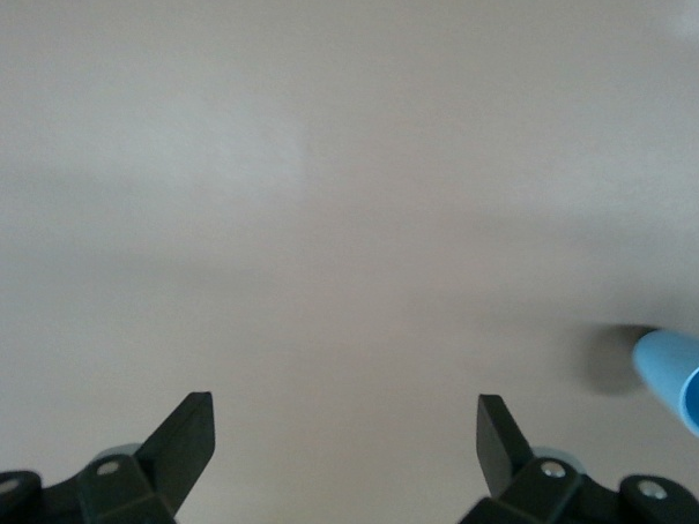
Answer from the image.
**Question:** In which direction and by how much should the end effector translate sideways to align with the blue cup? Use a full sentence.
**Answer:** Centering the tool tip on the blue cup calls for a sideways translation of 27.6 cm right.

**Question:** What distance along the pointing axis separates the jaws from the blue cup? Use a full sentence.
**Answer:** The forward distance from the fingertips along the approach axis to the blue cup is 20.3 cm.

